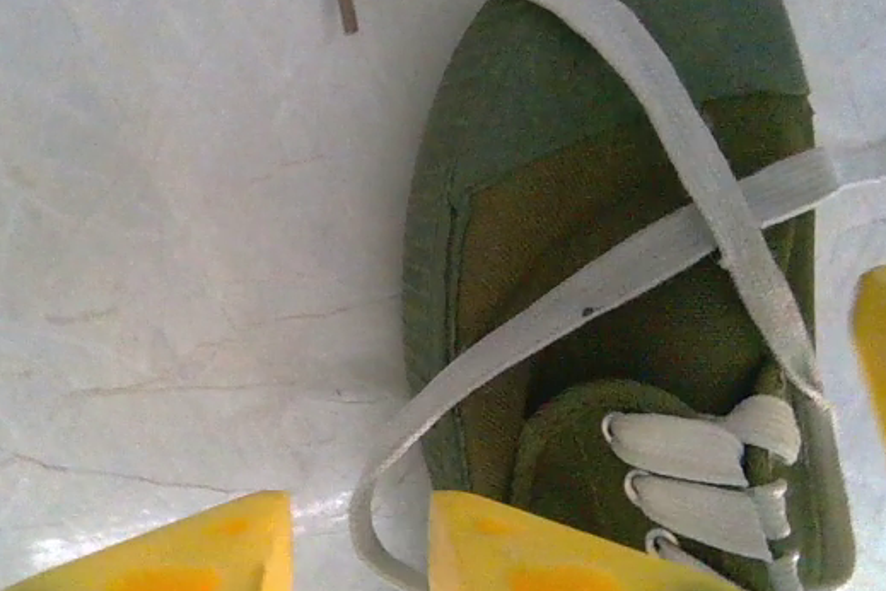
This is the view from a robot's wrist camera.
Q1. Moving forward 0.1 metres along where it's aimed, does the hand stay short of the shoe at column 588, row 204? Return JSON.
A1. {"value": false}

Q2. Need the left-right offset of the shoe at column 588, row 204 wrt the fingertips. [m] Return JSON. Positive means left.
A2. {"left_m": -0.044}

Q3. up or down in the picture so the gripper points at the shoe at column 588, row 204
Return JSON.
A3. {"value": "up"}

